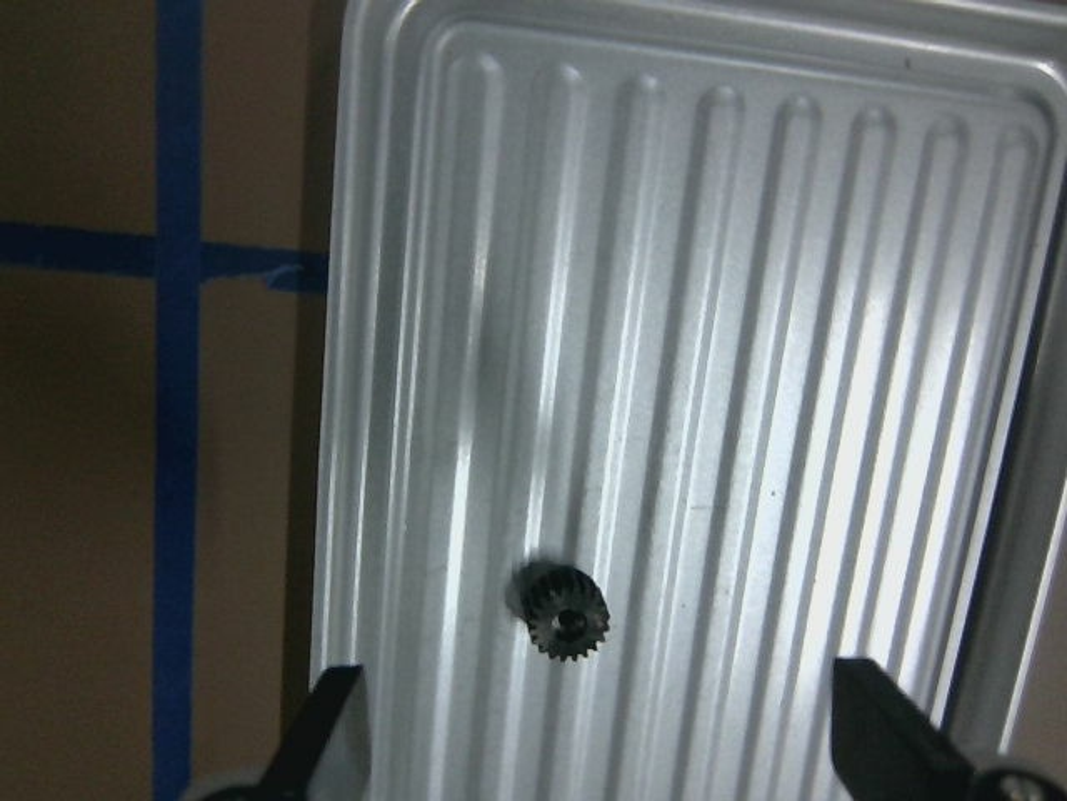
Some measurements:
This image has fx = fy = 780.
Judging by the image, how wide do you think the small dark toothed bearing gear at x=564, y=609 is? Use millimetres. 21
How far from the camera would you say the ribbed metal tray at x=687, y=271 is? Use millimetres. 198
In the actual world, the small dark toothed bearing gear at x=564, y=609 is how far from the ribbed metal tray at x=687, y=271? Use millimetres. 93
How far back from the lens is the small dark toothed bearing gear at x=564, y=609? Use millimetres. 201
